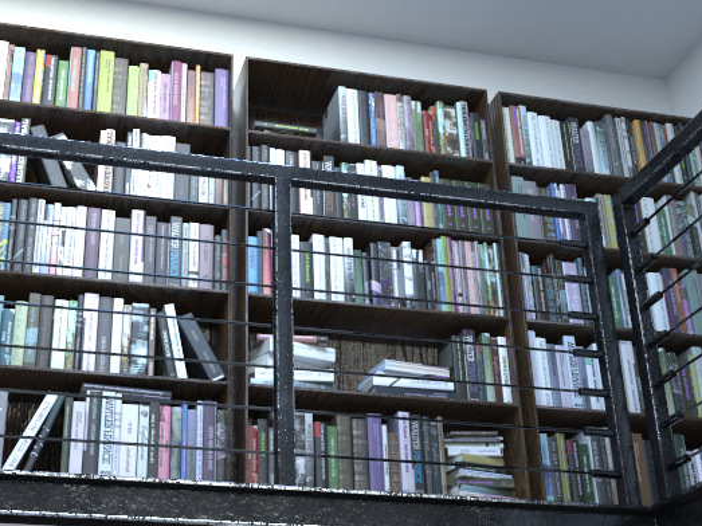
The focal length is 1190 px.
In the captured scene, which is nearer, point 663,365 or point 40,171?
point 40,171

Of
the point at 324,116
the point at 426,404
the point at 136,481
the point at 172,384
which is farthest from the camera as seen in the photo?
the point at 324,116

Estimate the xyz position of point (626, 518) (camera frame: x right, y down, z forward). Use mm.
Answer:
(648, 604, 2868)

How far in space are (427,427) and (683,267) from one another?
3.92ft

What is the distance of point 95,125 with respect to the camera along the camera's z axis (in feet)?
12.2

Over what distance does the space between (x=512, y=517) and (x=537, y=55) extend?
7.68 ft

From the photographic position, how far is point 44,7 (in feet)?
13.5

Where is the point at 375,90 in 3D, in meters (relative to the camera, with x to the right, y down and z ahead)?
(0.08, -0.60, 4.11)

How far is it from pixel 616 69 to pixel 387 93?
3.67 ft

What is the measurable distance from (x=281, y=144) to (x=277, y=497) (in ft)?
5.00

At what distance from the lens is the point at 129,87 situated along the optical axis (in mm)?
3754

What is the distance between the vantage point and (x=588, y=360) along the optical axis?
12.5 feet

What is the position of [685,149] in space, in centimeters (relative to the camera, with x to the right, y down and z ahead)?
(81, -28, 294)

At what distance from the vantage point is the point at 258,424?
3393 millimetres

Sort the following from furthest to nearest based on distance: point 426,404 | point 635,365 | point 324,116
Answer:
1. point 324,116
2. point 635,365
3. point 426,404

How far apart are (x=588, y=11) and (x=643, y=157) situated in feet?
1.94

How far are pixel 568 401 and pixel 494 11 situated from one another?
59.1 inches

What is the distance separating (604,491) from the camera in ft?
11.9

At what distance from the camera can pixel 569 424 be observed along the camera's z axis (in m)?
3.82

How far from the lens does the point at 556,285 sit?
154 inches

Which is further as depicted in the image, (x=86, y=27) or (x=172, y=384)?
(x=86, y=27)

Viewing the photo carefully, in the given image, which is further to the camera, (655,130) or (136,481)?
(655,130)

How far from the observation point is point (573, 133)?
4232 mm
